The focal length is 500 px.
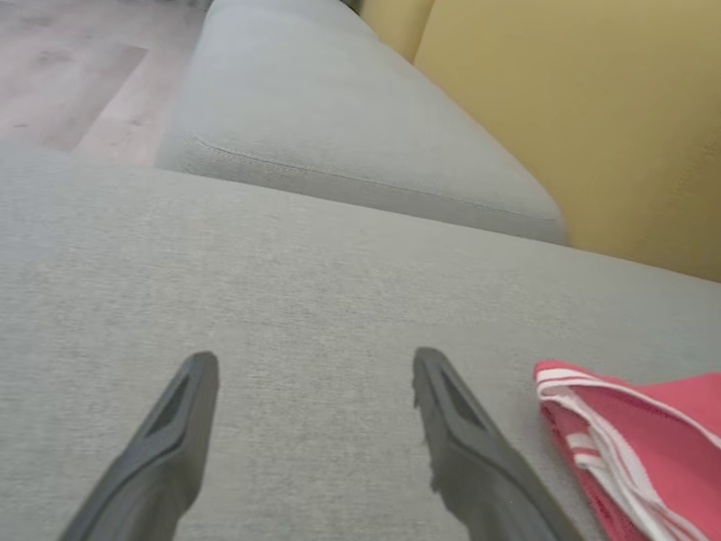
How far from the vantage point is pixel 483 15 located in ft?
4.01

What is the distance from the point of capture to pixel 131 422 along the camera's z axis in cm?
18.3

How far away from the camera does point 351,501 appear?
18.5 cm

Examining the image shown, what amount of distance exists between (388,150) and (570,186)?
0.32m

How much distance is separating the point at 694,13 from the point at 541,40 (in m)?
0.32

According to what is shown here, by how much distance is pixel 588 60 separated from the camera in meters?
0.84

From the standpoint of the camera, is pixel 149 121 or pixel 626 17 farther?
pixel 149 121

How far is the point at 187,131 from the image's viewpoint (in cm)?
59.9

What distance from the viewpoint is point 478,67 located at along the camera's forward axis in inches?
46.85

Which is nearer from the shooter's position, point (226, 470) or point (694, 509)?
point (226, 470)

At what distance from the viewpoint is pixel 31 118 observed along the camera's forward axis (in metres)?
1.27

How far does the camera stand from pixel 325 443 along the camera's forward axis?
0.669 feet

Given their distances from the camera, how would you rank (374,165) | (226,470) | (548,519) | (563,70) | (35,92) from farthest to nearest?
(35,92), (563,70), (374,165), (226,470), (548,519)

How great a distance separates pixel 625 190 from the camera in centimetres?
71.0

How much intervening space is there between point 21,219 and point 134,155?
1093 mm

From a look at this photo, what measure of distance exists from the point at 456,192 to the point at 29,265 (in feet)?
1.71

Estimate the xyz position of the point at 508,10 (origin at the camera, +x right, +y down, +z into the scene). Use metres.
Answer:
(0.306, -0.540, 1.114)

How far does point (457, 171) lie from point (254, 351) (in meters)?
0.52

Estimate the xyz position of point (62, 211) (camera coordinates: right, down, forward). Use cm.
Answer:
(-18.5, -3.8, 29.5)

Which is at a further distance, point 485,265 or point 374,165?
point 374,165

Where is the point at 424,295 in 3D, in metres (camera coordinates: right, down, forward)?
(0.041, 0.016, 0.324)

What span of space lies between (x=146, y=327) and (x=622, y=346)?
300 millimetres

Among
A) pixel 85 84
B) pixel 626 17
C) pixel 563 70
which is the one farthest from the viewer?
pixel 85 84
